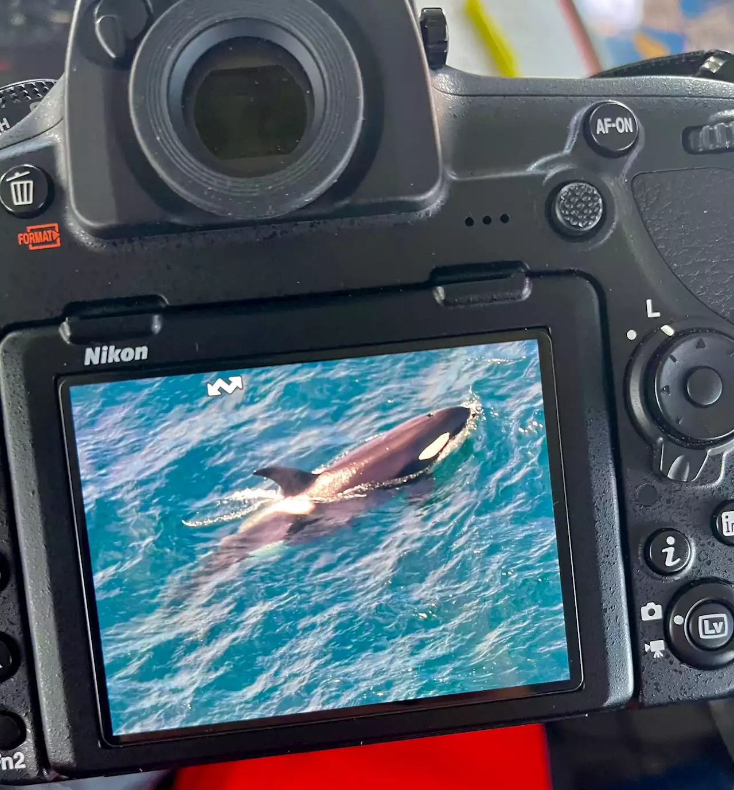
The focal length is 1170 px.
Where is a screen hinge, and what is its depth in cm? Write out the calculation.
Pixel: (113, 321)
Edges: (59, 328), (161, 313)
Size in the image = sqrt((161 - 59)^2 + (328 - 313)^2) = 103 px
True size ≈ 1.4 cm
Depth = focal length * true size / size in the image = 1170 * 1.4 / 103 = 15.9 cm
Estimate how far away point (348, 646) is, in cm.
16.1
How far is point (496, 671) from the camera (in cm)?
16.2
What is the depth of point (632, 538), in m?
0.164
